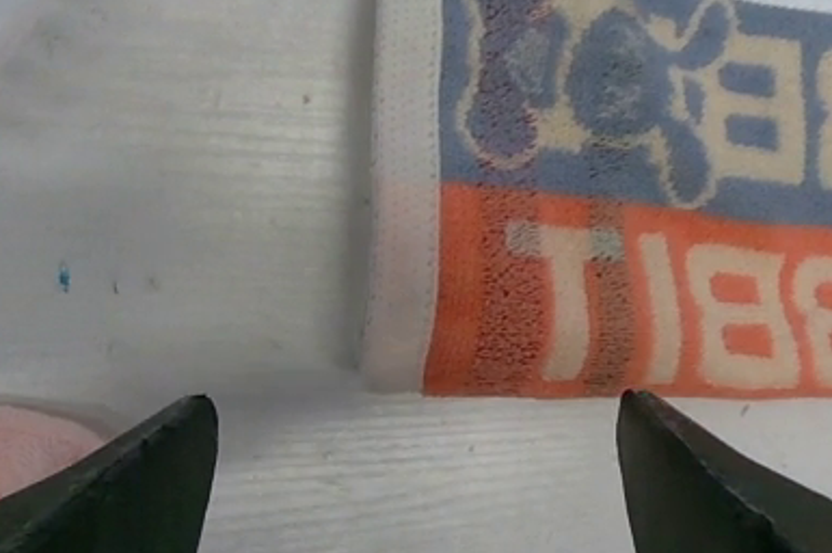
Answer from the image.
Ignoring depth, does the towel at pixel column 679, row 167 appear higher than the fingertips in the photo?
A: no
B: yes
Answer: B
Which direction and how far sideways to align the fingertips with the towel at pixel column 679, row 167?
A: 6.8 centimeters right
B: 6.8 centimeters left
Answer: A
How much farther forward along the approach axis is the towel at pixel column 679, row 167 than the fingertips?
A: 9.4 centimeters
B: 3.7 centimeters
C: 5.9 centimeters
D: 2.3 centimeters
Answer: A
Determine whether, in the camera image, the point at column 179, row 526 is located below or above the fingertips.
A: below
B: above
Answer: A
